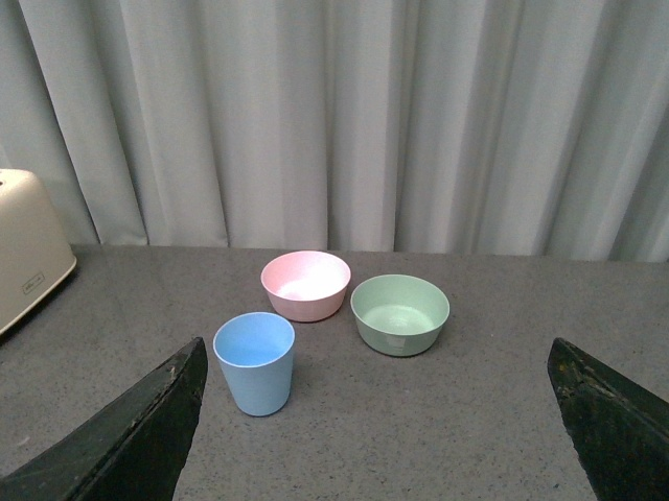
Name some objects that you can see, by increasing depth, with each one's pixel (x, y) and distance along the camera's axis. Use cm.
- blue plastic cup: [254, 351]; 44.7 cm
- green bowl: [399, 315]; 55.1 cm
- beige plastic appliance: [36, 254]; 55.5 cm
- gray curtain: [464, 126]; 60.0 cm
- pink bowl: [301, 285]; 61.3 cm

